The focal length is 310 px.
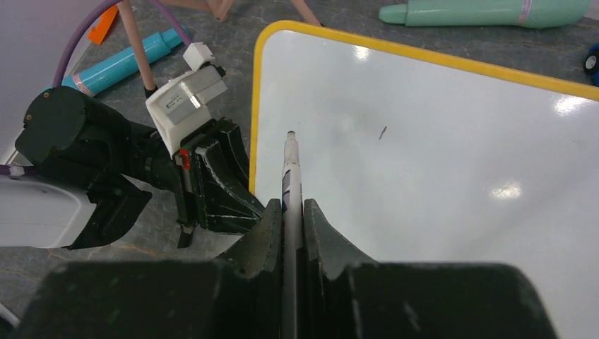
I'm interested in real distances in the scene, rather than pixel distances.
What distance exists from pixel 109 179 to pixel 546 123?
0.345 m

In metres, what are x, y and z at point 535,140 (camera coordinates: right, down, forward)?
(0.156, -0.020, 0.199)

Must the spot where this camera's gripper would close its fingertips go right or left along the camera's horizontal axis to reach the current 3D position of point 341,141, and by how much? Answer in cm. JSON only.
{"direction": "right", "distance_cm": 3.6}

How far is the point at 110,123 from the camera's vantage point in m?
0.256

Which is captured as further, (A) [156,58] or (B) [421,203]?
(A) [156,58]

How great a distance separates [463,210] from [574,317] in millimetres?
111

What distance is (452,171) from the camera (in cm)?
22.9

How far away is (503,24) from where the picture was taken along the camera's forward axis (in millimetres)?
390

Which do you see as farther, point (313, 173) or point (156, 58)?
point (156, 58)

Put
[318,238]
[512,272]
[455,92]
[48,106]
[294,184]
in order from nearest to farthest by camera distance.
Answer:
[512,272] < [318,238] < [294,184] < [455,92] < [48,106]

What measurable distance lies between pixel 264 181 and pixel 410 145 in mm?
128

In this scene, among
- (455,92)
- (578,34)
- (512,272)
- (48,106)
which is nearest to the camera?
(512,272)

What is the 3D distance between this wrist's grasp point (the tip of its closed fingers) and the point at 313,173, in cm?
11.3

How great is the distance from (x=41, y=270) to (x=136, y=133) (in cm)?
30.2

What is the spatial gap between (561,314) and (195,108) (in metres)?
0.323

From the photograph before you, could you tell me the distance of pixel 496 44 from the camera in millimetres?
396

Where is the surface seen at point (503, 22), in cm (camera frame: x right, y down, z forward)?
(26.2, -18.9, 38.5)

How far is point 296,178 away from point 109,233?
24.7 cm

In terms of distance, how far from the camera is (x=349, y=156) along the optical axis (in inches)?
9.74

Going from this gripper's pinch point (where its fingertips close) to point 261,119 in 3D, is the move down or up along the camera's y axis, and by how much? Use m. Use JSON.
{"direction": "up", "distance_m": 0.058}

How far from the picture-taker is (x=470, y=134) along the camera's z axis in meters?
0.213

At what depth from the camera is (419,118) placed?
22.0 centimetres

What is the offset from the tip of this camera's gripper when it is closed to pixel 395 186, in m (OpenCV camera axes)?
(0.081, -0.004, 0.098)

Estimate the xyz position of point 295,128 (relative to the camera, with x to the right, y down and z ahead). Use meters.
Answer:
(-0.002, -0.034, 0.246)

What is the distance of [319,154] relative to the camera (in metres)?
0.252

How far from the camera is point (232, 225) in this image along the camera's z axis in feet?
0.979

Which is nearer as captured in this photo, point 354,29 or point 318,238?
point 318,238
